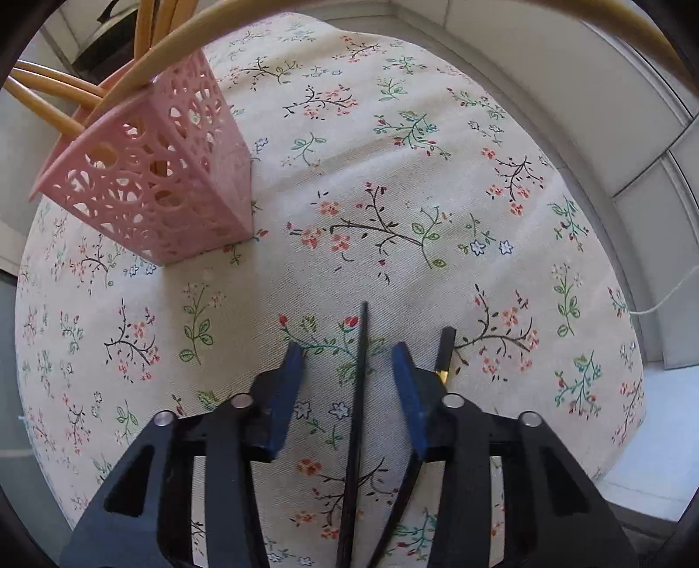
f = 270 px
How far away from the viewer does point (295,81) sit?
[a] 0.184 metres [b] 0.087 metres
a

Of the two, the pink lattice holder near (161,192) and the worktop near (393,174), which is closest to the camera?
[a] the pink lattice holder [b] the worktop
a

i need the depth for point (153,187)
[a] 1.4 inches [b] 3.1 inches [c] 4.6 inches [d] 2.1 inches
b

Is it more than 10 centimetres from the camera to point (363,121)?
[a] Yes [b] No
a

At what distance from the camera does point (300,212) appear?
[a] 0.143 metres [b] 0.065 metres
a

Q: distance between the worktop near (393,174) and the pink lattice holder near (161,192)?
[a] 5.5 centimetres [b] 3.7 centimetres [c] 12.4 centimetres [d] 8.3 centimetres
c

